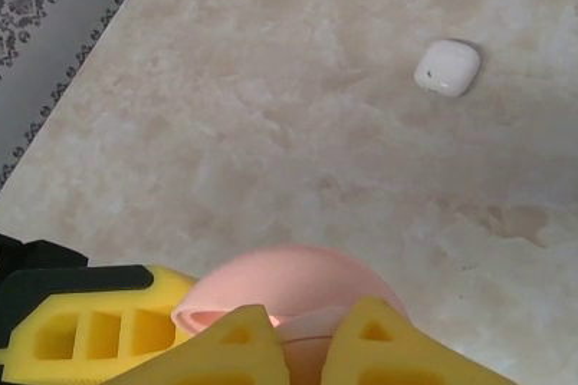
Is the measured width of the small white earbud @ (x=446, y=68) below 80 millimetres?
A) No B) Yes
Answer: B) Yes
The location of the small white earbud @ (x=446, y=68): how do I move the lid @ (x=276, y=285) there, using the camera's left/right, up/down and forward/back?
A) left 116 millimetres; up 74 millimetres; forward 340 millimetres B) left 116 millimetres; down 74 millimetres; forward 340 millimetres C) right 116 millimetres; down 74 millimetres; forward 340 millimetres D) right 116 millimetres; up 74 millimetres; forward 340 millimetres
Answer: D) right 116 millimetres; up 74 millimetres; forward 340 millimetres
